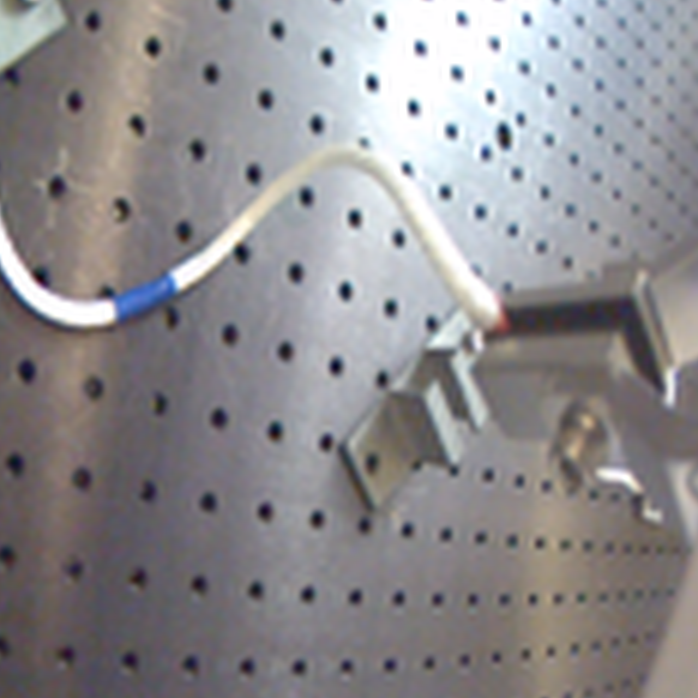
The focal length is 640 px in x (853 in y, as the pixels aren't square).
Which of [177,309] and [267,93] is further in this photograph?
[267,93]

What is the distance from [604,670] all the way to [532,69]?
301 mm

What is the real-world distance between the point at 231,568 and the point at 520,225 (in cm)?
20.5

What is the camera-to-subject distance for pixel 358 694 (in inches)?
10.95

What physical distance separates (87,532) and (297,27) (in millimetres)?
178

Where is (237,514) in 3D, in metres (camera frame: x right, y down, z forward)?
(-0.044, 0.049, 0.247)

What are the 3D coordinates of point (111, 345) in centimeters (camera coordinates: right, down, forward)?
(-8.6, -0.1, 21.9)

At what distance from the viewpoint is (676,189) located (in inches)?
17.38

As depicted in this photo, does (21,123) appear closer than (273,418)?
Yes

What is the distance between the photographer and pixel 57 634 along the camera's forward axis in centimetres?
20.6

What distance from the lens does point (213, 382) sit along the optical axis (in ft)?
0.79

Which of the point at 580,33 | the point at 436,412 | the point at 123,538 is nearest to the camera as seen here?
the point at 123,538

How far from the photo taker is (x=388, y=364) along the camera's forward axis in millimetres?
287

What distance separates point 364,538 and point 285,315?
0.275 feet

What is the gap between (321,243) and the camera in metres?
0.27

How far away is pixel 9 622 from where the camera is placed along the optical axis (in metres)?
0.20

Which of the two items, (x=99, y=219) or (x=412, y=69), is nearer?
(x=99, y=219)

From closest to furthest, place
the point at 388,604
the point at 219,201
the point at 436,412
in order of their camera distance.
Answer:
1. the point at 219,201
2. the point at 436,412
3. the point at 388,604

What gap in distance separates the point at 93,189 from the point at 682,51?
1.526ft

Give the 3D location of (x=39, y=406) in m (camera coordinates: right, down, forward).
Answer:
(-0.109, 0.015, 0.205)

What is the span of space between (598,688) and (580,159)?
26.6 centimetres

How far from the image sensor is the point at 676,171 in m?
0.44

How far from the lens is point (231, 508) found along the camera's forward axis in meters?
0.24
